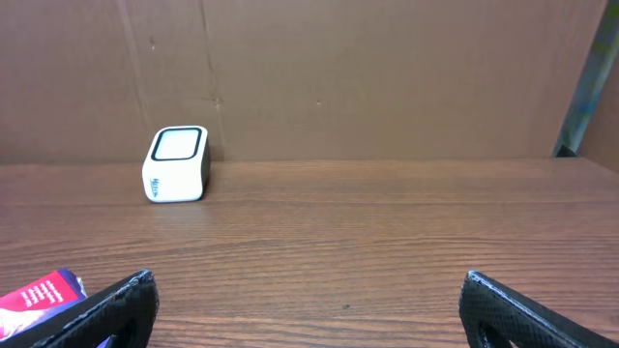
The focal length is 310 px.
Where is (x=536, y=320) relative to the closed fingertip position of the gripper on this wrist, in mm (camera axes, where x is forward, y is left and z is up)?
(-30, -48, 4)

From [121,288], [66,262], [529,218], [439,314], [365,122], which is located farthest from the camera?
[365,122]

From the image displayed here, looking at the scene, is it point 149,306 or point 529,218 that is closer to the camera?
point 149,306

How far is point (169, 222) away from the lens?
1.476 feet

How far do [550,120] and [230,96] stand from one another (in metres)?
0.620

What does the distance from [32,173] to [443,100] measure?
2.663ft

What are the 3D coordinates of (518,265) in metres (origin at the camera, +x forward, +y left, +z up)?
(0.357, -0.244, -0.106)

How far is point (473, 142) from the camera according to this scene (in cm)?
62.5

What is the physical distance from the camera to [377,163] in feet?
2.028

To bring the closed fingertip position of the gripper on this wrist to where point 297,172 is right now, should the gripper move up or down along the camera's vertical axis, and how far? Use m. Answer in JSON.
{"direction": "up", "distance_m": 0.035}

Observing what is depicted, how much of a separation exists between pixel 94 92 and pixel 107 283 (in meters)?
0.418

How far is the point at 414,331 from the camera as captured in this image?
28.4 cm

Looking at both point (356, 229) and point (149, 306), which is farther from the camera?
point (356, 229)

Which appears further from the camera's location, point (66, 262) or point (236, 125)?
point (236, 125)

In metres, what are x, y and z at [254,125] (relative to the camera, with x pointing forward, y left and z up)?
(0.618, 0.102, 0.094)

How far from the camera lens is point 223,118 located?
613 mm

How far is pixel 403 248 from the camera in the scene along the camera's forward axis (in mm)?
388

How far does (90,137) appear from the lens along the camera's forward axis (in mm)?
636

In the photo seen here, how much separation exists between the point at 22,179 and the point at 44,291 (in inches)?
20.36

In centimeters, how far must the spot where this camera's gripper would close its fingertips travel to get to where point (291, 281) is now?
26.2

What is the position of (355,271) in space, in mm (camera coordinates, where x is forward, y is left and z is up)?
(355, -55, -111)

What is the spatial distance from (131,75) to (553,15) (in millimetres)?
752

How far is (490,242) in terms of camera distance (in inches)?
15.57

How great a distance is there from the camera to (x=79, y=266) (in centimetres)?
37.0

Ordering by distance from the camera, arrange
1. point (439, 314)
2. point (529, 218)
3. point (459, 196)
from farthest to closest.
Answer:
point (459, 196) → point (529, 218) → point (439, 314)

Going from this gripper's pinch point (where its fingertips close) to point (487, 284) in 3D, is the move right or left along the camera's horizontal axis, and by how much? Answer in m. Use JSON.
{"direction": "right", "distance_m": 0.048}

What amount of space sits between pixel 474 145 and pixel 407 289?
418mm
